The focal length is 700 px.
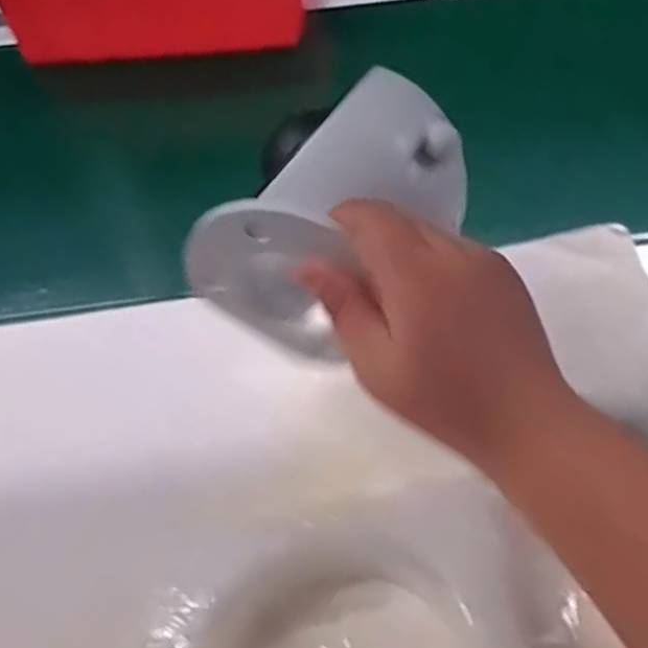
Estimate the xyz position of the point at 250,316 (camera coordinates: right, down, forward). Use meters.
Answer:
(-0.031, -0.004, 0.322)

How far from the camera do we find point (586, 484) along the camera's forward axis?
0.271 m

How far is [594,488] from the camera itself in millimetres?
270

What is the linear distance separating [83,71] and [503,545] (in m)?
0.626

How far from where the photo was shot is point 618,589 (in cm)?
26.1

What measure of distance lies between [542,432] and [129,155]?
626 millimetres

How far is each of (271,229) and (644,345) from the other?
0.830 ft

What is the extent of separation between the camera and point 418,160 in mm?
296

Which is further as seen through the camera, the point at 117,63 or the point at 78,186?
the point at 78,186

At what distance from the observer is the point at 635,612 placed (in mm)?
257

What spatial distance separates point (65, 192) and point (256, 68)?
0.252 m

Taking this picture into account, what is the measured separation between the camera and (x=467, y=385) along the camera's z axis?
0.884 ft

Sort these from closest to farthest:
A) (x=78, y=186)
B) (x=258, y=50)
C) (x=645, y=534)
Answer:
1. (x=645, y=534)
2. (x=258, y=50)
3. (x=78, y=186)

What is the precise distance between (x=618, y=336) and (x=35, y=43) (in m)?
0.596

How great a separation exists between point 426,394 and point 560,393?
56 mm

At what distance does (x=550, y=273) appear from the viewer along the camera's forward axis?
438 mm

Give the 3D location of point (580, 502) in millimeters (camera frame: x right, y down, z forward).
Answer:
(102, 70, 271)

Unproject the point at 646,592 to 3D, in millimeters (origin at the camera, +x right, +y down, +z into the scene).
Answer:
(122, 100, 257)

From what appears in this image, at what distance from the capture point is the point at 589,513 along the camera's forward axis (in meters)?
0.269

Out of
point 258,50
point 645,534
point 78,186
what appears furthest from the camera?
point 78,186

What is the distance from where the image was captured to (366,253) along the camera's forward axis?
259mm

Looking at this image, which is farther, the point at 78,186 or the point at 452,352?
the point at 78,186

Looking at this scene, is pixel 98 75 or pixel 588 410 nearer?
pixel 588 410
